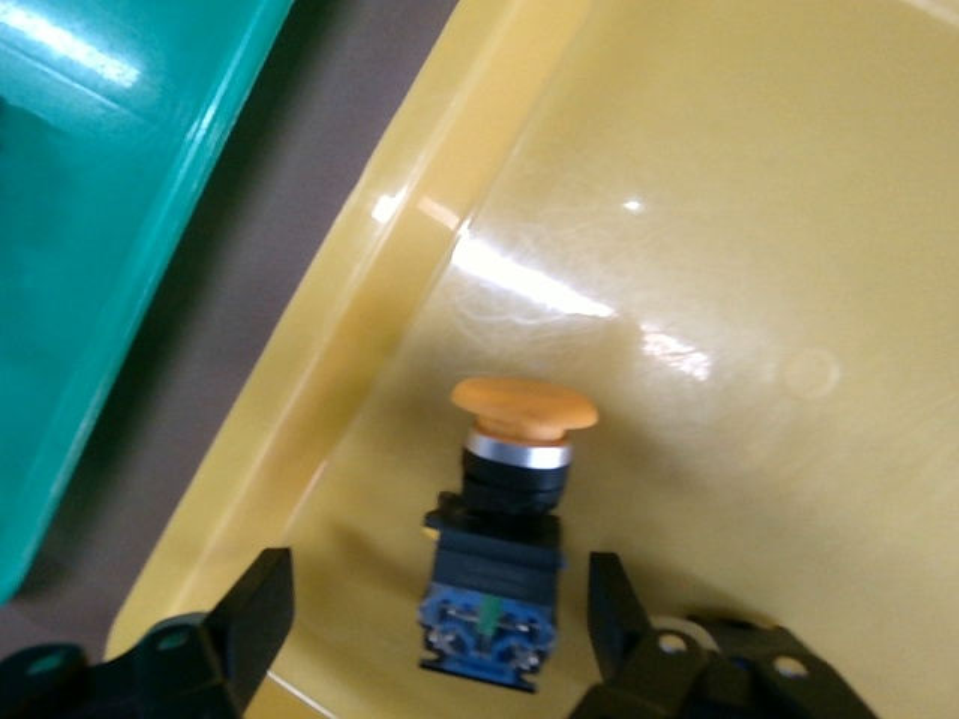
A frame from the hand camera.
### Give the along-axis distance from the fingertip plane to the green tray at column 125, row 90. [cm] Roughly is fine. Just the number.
4

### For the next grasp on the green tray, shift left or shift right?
left

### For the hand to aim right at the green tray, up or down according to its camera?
up

